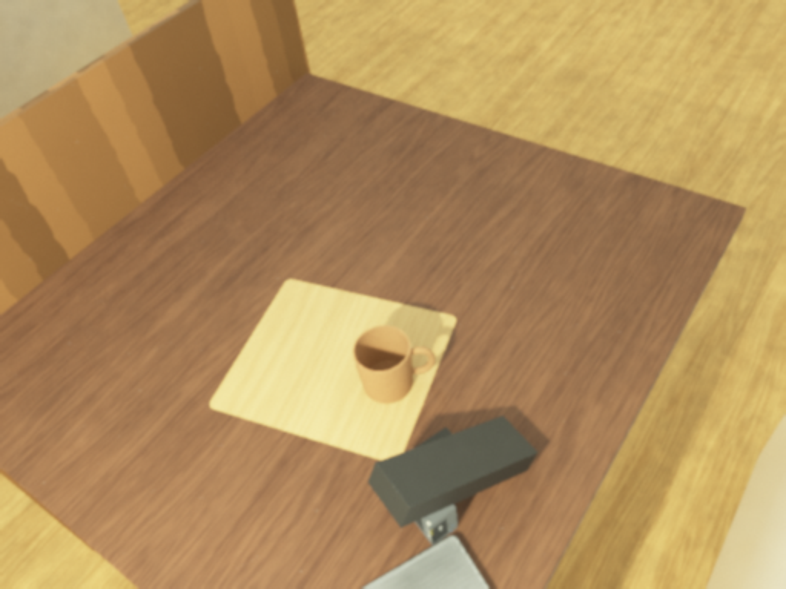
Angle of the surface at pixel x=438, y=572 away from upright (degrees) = 90
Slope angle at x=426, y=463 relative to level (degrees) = 27
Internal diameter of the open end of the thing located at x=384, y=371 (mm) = 75
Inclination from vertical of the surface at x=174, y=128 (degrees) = 0
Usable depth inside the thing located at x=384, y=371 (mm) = 77
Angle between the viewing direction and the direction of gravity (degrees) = 41
